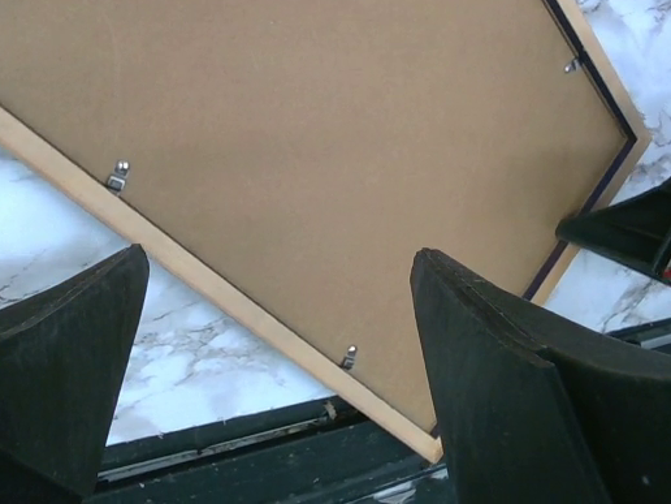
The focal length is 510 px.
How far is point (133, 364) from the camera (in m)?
0.299
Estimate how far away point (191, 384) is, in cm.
31.6
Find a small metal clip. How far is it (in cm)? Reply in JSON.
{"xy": [116, 181], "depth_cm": 27.4}
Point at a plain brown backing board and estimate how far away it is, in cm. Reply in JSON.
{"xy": [319, 64], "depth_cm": 31.6}
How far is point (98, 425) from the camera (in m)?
0.112
